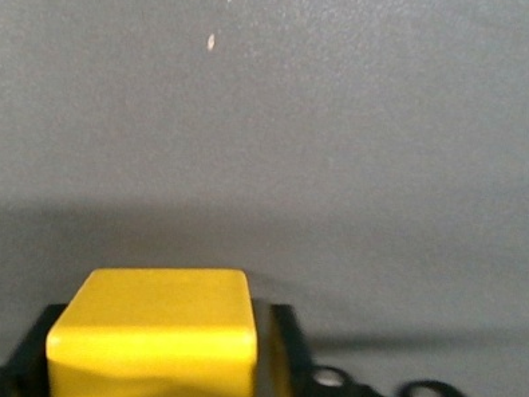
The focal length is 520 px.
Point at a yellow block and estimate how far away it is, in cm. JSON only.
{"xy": [152, 350], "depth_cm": 11.9}
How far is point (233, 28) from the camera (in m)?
0.165
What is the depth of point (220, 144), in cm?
16.7
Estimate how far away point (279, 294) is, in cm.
16.9
